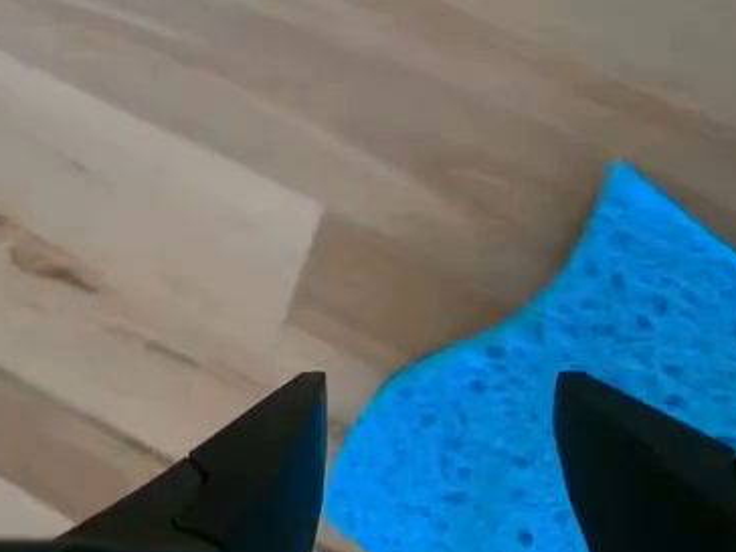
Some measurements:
Query: Which has the larger distance to the camera, the sponge near (680, 334) or the surface at (342, 443)?
Result: surface at (342, 443)
Query: Give me the depth of the surface at (540, 104). Report lengths in centimeters. Leave out the unit.
Result: 13.7
Query: How far away from the viewer does the surface at (716, 112) sit, in centimeters? Leave out the unit.
Result: 12.6
Query: How far from the camera would you say the surface at (498, 269) is, in centimeters? Leave out the unit.
Result: 14.9
Query: Tell me the distance from the viewpoint to the surface at (660, 360). Report lengths in centimeters. Leave out the unit.
Result: 13.1
